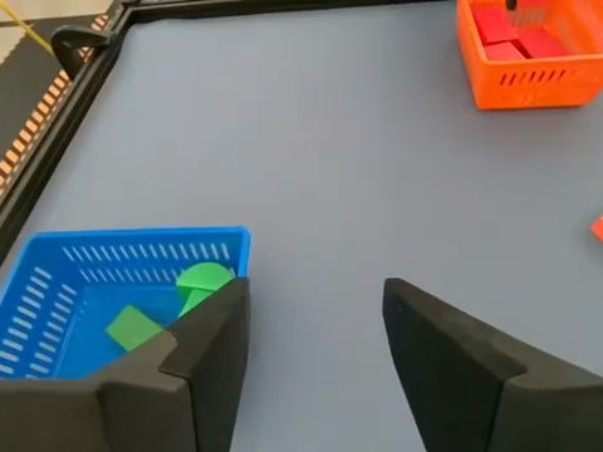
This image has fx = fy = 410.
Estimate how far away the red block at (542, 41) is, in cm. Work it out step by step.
Real size ≈ 3.6 cm
Edge pixels: (520, 43), (558, 41)
Size in the image = √((558 - 520)² + (43 - 41)²) = 38 px
Distance from the camera = focal length · real size / size in the image = 410 · 3.6 / 38 = 38.8 cm
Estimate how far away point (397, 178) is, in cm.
33.1
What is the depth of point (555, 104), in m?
0.35
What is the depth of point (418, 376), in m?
0.09
